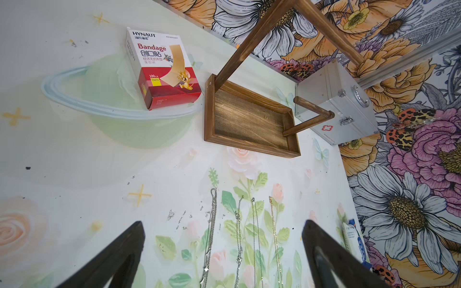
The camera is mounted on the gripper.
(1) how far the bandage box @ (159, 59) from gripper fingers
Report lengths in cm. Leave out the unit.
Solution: 31.3
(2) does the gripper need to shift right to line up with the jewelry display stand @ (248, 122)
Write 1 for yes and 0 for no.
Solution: 1
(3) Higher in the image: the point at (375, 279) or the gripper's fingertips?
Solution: the gripper's fingertips
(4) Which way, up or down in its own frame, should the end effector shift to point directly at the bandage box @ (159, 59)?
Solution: up
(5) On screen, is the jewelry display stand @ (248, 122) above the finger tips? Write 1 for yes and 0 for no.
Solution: 1
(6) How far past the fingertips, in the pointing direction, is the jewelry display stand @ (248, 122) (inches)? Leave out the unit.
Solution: 14.2
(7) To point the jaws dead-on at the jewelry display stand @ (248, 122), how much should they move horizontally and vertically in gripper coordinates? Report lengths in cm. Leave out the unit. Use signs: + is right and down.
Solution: 6.5, 7.7
